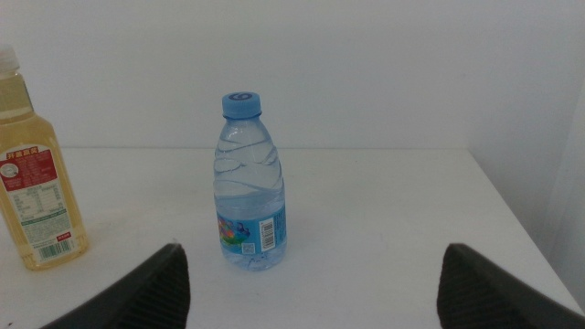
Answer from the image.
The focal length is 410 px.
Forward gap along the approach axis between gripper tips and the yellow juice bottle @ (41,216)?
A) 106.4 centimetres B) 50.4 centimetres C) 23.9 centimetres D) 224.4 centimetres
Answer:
C
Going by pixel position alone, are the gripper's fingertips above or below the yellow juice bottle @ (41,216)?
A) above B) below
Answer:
B
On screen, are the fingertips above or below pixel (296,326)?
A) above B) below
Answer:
A
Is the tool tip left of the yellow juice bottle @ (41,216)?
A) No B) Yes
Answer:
A
